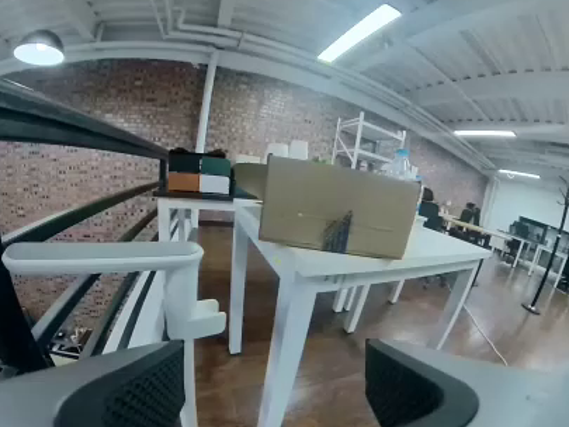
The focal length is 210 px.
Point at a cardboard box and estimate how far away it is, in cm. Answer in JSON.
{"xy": [337, 209], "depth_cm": 30.7}
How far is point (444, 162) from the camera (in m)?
4.375
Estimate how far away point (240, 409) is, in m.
0.724
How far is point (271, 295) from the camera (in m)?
1.594
